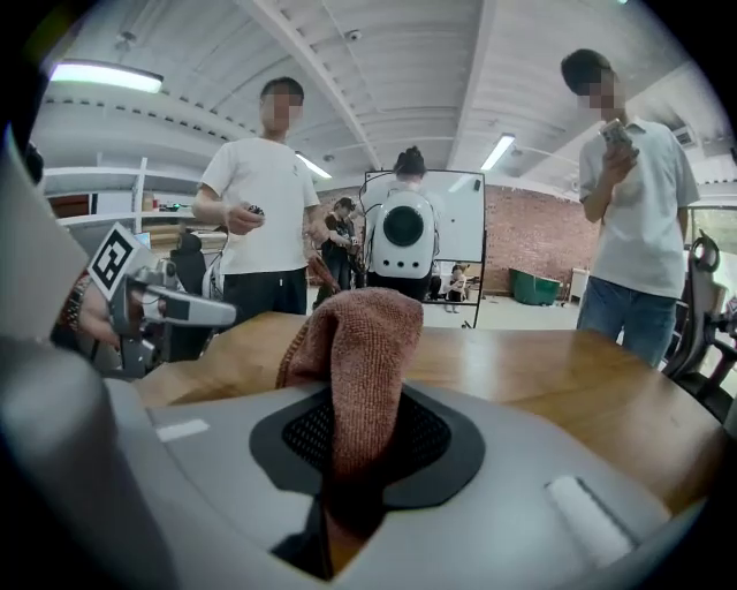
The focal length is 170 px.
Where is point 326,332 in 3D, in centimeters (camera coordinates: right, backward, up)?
(-2.4, -9.1, -2.2)

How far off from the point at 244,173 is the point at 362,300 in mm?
782

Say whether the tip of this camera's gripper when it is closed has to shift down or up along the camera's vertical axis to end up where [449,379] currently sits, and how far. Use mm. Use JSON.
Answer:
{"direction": "down", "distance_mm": 83}

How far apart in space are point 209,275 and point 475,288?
3.97 m

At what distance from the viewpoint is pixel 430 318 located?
7.795ft

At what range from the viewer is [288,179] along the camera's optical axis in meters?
0.64

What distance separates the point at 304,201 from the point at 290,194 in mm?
105

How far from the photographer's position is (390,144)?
8.637 feet

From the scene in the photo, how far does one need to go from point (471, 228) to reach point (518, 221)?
108.36 inches

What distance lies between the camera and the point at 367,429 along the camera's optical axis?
0.235 feet

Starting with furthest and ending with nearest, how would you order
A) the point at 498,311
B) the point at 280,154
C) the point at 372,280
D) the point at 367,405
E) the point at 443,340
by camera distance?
the point at 498,311, the point at 372,280, the point at 280,154, the point at 443,340, the point at 367,405

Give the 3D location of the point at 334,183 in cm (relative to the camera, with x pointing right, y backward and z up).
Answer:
(-92.2, -392.7, 271.5)

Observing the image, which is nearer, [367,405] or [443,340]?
[367,405]

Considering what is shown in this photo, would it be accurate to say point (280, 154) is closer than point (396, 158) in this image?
Yes

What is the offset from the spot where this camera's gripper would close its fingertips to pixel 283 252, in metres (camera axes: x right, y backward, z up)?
(-0.364, -0.578, 0.217)

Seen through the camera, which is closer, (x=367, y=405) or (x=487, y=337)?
(x=367, y=405)

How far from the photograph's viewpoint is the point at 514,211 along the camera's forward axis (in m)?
2.91

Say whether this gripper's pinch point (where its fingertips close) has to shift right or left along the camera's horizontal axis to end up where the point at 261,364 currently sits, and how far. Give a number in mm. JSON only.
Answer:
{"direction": "left", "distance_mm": 180}

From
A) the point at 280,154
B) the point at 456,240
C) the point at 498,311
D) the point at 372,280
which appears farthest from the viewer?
the point at 498,311

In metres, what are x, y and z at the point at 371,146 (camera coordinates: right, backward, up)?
(0.004, -2.658, 2.660)

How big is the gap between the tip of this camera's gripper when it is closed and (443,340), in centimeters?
29.4

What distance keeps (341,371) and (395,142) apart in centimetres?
370.8

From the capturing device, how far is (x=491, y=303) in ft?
9.44

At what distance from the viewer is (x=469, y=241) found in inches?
60.49

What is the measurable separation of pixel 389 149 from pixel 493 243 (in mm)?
2863

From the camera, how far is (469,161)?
9.108 feet

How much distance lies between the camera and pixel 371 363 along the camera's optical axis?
0.08m
